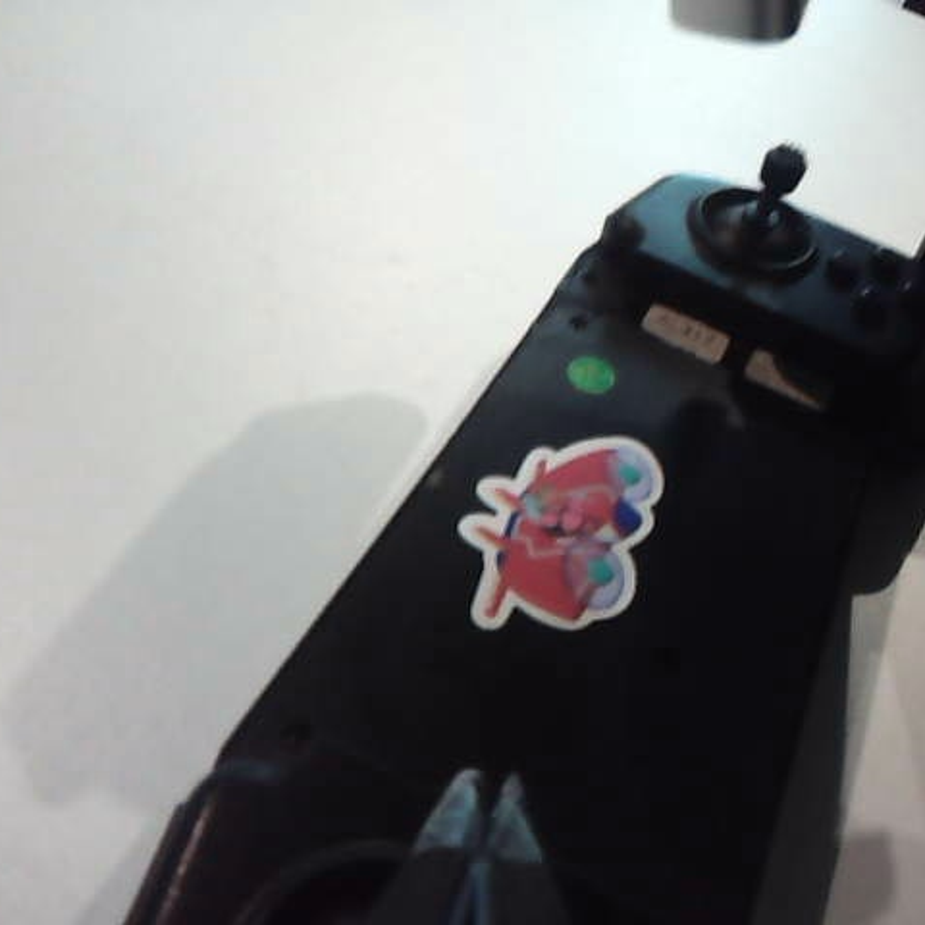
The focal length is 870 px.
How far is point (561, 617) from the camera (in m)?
0.15
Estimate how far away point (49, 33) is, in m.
0.25
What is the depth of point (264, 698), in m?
0.13
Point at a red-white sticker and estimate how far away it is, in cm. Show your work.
Position in the image: (563, 528)
Edge pixels: (479, 549), (653, 524)
Apparent size = sqrt((653 - 479)^2 + (549 - 524)^2) = 176 px
Real size: about 3.3 cm
Depth = focal length * real size / apparent size = 870 * 3.3 / 176 = 16.3 cm
